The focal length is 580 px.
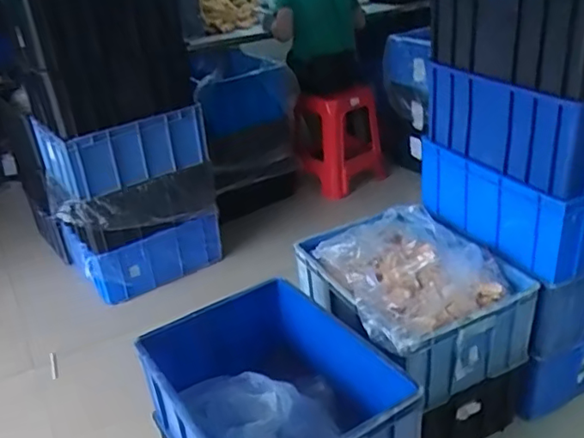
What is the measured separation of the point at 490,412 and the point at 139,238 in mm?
1400

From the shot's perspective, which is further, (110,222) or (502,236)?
(110,222)

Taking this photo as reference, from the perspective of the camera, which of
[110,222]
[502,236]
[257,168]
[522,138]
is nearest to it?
[522,138]

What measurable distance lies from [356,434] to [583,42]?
0.888 metres

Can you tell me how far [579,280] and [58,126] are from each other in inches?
74.27

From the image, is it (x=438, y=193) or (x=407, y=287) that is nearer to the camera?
(x=407, y=287)

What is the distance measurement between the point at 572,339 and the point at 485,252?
0.331 metres

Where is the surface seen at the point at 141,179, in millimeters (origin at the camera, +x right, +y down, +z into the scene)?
(-569, -151, 2200)

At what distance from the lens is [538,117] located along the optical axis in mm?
1322

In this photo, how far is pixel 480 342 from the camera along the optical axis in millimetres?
1389

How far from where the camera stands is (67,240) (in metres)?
2.436

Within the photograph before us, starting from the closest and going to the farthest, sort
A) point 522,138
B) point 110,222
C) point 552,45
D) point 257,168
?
1. point 552,45
2. point 522,138
3. point 110,222
4. point 257,168

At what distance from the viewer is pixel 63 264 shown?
2.764 m

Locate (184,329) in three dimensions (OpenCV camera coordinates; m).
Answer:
(-0.250, 0.256, 1.351)

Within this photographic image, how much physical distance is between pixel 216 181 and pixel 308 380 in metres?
1.472

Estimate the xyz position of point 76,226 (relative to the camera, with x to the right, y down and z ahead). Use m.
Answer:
(-0.793, 0.027, 2.148)

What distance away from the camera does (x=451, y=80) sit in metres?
1.558

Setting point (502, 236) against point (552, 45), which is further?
point (502, 236)

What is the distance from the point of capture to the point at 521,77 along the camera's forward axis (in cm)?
133.1

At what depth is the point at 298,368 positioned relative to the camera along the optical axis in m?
1.462

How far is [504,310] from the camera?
1373 millimetres

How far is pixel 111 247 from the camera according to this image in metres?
2.220

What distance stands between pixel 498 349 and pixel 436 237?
35.6cm
